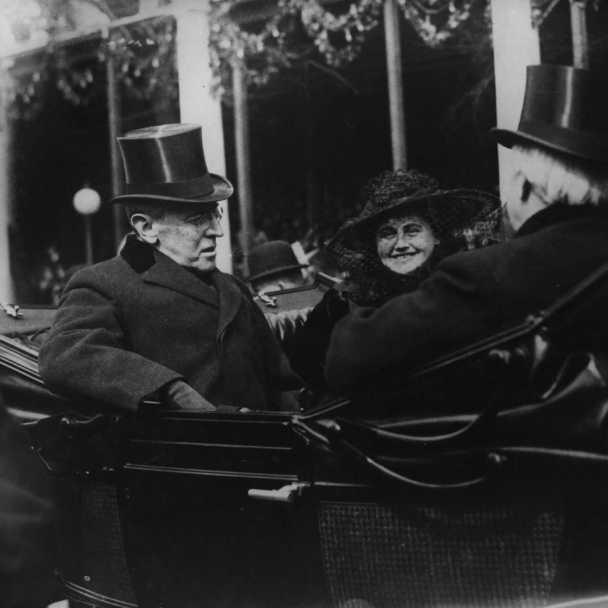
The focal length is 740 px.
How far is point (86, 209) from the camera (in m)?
3.09
